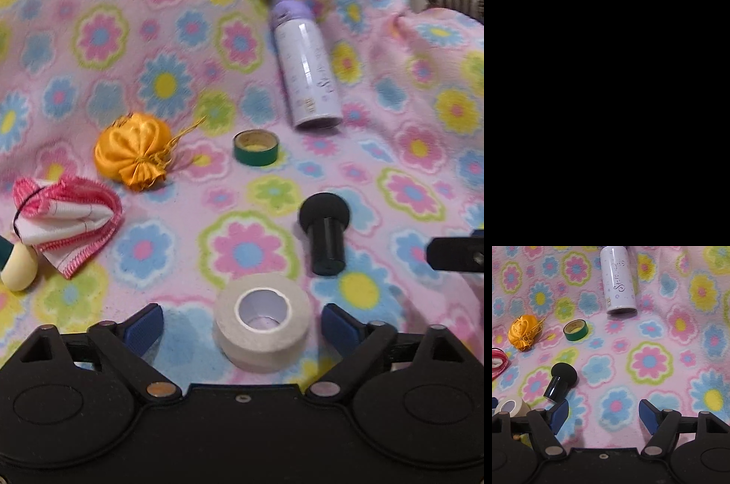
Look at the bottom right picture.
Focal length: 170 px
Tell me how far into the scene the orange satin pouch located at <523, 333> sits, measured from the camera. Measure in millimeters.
Roughly 322 mm from the viewpoint.
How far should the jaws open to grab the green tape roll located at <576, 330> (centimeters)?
Around 5 cm across.
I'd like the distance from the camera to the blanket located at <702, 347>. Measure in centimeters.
I'd estimate 20 cm.
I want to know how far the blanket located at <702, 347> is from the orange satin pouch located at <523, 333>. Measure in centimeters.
Straight line: 33 cm.
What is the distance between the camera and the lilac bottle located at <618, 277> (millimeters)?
The lilac bottle located at <618, 277> sits about 302 mm away.
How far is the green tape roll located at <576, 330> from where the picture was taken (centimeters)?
Depth: 34 cm.
